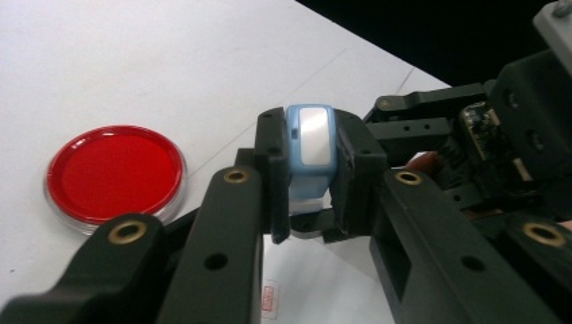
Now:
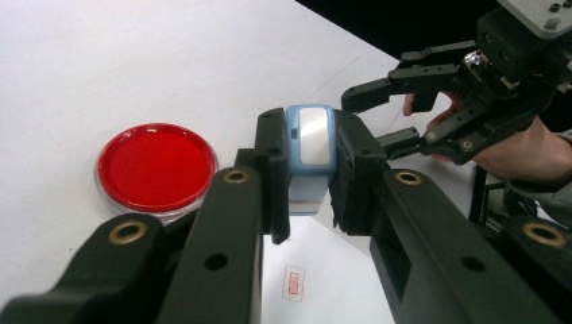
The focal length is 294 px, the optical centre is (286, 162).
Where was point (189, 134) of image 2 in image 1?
[155, 137]
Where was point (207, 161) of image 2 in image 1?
[174, 166]
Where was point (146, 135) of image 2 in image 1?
[102, 139]
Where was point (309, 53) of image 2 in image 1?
[293, 46]
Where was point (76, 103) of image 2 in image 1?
[29, 104]
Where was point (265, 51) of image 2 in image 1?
[245, 45]
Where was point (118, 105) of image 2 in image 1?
[78, 106]
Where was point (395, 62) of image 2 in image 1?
[384, 55]
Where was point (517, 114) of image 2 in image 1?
moved
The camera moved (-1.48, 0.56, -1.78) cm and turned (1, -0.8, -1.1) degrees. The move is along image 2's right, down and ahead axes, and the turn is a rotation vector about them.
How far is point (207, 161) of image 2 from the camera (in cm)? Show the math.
Match in image 1: (174, 166)
Lens distortion: small
Without the rotation = (174, 166) rotated by (-1, 0.8, 1.1) degrees = (179, 169)
Shift in x = 179 - 207 = -28 px
Pixels from centre = 179 - 286 = -107 px
Depth = (focal length · move right - pixels from centre · move ahead) / shift = (294 · (-1.48) - (-107) · (-1.78)) / (-28) = (-435.12 - 190.46) / (-28) = -625.58 / (-28) = 22.3 cm
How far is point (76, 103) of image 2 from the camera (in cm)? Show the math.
Match in image 1: (29, 104)
Lens distortion: small
Without the rotation = (29, 104) rotated by (-1, 0.8, 1.1) degrees = (38, 105)
Shift in x = 38 - 76 = -38 px
Pixels from centre = 38 - 286 = -248 px
Depth = (focal length · move right - pixels from centre · move ahead) / shift = (294 · (-1.48) - (-248) · (-1.78)) / (-38) = (-435.12 - 441.44) / (-38) = -876.56 / (-38) = 23.1 cm
